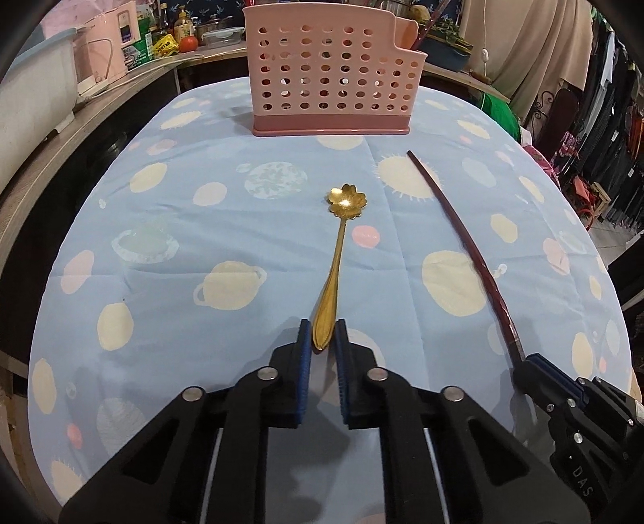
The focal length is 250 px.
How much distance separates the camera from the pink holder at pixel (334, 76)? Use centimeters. 19.0
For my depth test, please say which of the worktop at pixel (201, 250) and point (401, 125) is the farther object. point (401, 125)
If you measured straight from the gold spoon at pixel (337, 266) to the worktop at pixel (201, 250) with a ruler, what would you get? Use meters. 0.091
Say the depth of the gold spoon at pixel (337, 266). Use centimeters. 15.1
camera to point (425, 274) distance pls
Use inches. 6.0
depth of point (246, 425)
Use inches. 2.1
